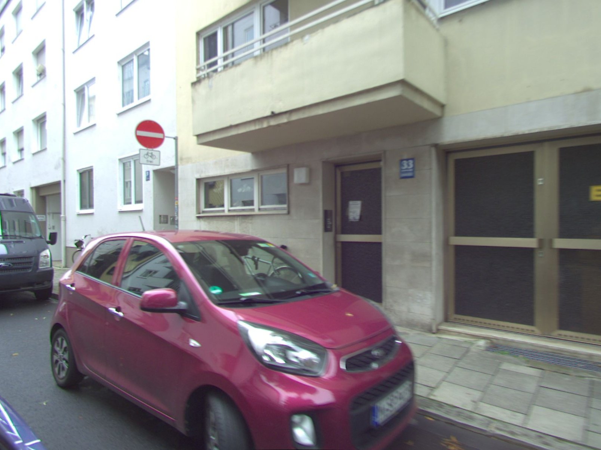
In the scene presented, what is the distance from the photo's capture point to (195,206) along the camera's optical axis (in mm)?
7868

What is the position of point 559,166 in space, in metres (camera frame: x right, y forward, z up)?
(2.80, 4.07, 0.62)

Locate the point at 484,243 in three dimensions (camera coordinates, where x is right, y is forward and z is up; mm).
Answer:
(2200, 4488, -217)

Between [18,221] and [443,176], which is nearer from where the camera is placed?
[443,176]

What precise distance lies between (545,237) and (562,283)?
0.51 metres

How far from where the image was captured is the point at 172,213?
32.5ft

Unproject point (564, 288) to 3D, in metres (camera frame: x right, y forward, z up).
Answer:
(2.85, 4.05, -0.67)

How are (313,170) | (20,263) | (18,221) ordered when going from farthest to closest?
(18,221) > (20,263) > (313,170)

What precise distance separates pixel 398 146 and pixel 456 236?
1.35 metres

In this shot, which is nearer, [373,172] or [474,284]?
[474,284]

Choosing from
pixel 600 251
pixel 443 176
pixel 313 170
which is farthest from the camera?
pixel 313 170

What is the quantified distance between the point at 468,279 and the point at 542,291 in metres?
0.77

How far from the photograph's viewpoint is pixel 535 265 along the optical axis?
421cm

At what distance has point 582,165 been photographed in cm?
394

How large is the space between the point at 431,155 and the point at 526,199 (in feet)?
3.86

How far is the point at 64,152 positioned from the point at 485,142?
14.3 meters

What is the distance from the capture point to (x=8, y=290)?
7090 mm

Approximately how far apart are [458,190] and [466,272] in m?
1.01

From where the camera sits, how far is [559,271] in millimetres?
4073

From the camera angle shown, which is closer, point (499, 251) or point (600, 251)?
point (600, 251)

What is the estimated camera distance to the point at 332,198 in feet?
19.5

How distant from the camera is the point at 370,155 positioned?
214 inches

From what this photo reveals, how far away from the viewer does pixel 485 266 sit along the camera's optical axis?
455cm
